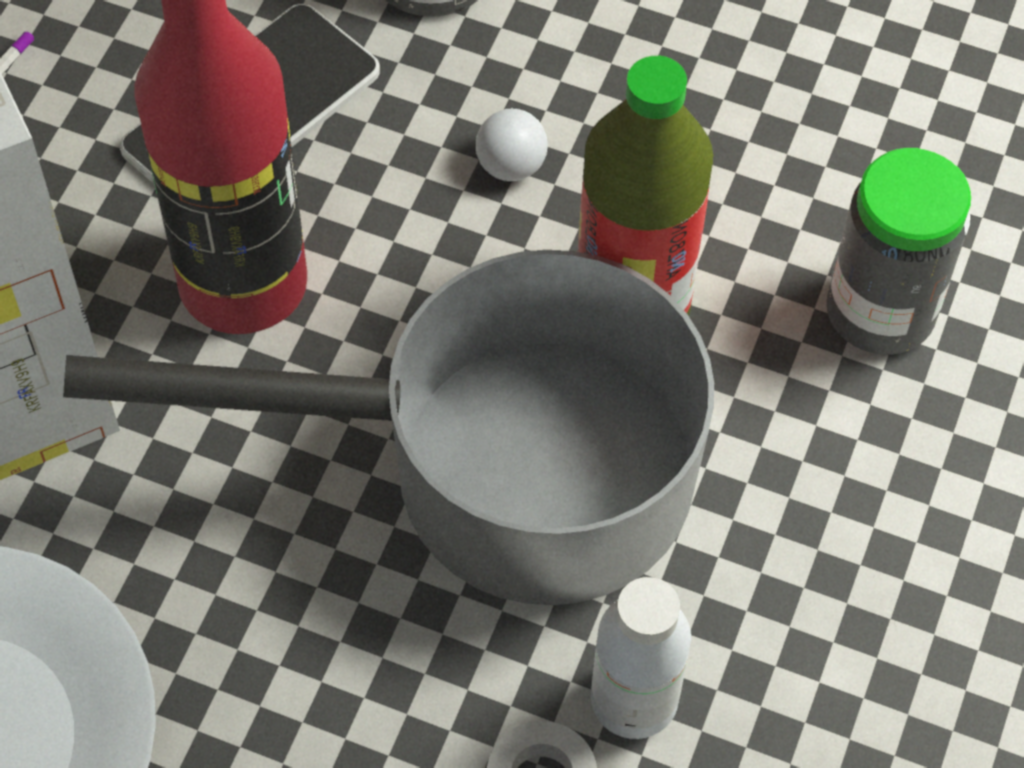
### How far does the camera sit from the bottle at (648, 181)? Measure in inches.
45.2 inches, roughly.

### The spot at pixel (281, 33) vs the spot at pixel (566, 755): is the first one nearer the camera? Write 1 for yes and 0 for no.
0

### Please report the distance between the lens and the ball at (511, 144). Measure in inches.
I'd say 51.6 inches.

### What's the distance from my viewpoint to the jar at (898, 250)? Measure in inches.
Its depth is about 47.0 inches.

